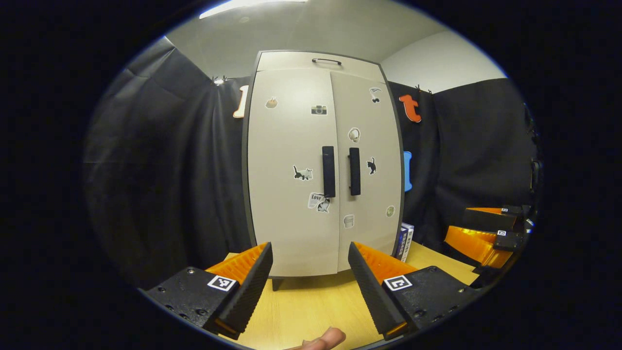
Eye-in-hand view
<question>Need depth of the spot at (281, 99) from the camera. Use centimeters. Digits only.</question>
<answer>31.1</answer>
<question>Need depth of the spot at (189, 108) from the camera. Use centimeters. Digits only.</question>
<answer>49.8</answer>
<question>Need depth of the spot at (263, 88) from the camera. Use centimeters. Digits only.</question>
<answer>30.2</answer>
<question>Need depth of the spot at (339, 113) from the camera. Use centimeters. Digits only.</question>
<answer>34.1</answer>
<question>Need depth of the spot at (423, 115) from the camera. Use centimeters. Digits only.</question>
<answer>74.4</answer>
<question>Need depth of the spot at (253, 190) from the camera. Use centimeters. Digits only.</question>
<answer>31.8</answer>
